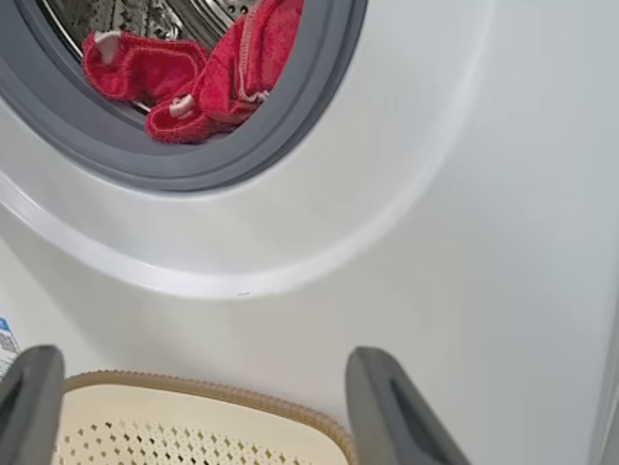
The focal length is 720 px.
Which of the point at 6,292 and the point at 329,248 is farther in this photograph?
the point at 6,292

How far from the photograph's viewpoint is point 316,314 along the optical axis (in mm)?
457

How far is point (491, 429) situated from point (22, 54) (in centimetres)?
40.4

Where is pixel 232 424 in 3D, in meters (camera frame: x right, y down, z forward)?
(-0.059, 0.145, 0.540)

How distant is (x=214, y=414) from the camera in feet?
1.78

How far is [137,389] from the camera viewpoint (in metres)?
0.56

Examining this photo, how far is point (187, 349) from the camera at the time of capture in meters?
0.54

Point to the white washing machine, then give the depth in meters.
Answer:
(504, 166), 0.351 meters

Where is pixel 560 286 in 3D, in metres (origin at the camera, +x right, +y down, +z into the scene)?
(0.118, 0.026, 0.373)

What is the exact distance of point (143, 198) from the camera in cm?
49.8

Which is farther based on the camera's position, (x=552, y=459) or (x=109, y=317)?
(x=109, y=317)

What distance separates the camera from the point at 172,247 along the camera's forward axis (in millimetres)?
507

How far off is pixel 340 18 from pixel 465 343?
0.19m

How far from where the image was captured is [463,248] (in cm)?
38.5

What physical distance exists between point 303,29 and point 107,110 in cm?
21.3

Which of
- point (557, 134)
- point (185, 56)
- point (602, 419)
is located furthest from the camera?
point (185, 56)

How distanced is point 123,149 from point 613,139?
0.31 meters

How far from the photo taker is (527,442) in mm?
437
